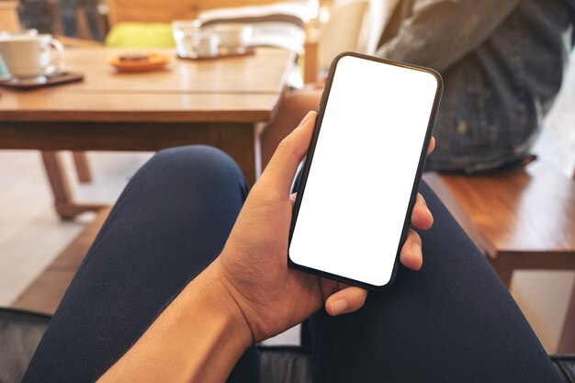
What is the distance between the camera and the point at column 310, row 221? (in m) 0.330 m.
Is distance camera to the point at column 486, row 213 smaller than 0.2 m? No.
Depth estimate for the black smartphone seen at column 363, row 170, please. (in m) 0.326 m.
Please tell me the depth of the point at column 431, row 283 as seen from the camera. (in m) 0.318 m.
What depth does the camera see the point at column 306, row 247 at? (in m) 0.329 m.
